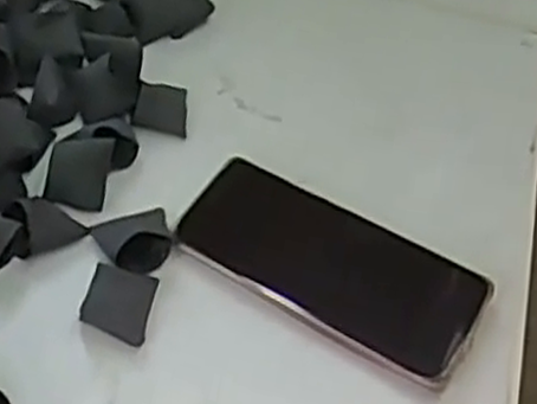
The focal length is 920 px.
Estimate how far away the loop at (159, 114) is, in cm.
58.1
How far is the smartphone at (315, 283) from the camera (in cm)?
49.5
